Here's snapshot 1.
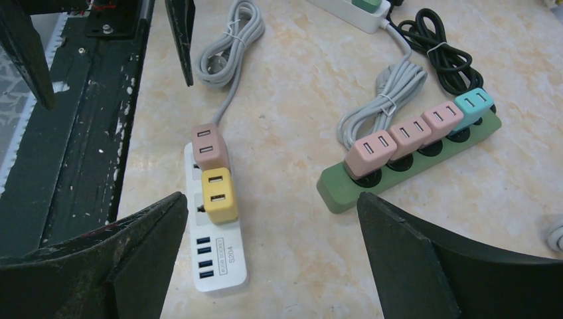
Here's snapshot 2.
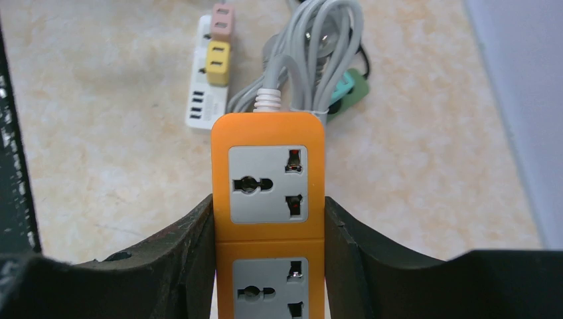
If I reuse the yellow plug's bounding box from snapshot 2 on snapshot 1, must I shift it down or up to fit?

down

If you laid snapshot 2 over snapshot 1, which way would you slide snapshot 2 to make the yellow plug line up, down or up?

down

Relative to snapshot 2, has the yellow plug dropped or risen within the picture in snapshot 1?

dropped

